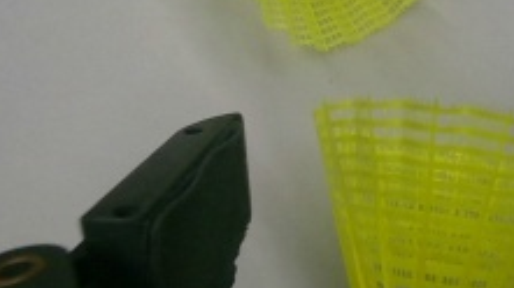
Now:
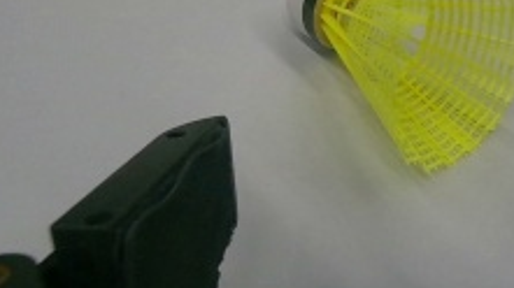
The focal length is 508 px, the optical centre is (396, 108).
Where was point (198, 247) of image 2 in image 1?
on the gripper
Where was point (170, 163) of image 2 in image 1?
on the gripper
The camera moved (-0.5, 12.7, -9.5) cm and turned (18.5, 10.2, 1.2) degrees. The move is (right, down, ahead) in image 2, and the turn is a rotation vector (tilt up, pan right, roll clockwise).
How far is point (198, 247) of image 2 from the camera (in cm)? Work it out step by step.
Same point in image 1: it moves with the camera, so can't triangulate
Depth ≈ 7.9 cm
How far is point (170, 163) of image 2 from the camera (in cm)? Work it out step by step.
Same point in image 1: it moves with the camera, so can't triangulate
Depth ≈ 7.5 cm
